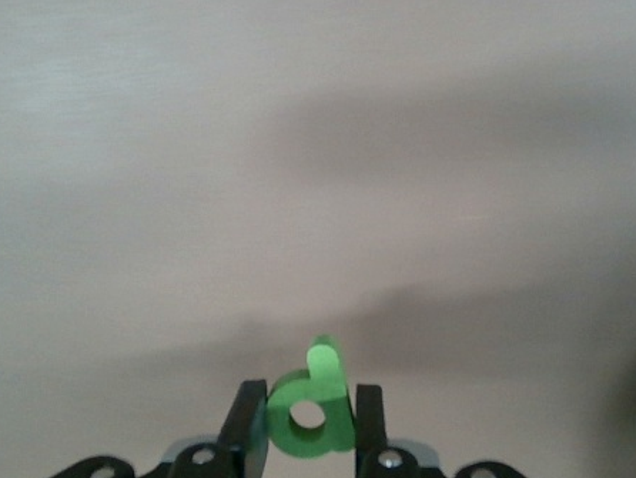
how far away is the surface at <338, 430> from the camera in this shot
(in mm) approximately 148 millimetres
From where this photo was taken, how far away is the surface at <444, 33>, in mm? approximately 179 millimetres
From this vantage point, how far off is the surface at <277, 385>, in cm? approximately 15.1 centimetres
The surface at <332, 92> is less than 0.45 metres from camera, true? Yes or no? yes
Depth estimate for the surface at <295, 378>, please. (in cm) approximately 14.8 centimetres
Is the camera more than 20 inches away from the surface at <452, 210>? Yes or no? no
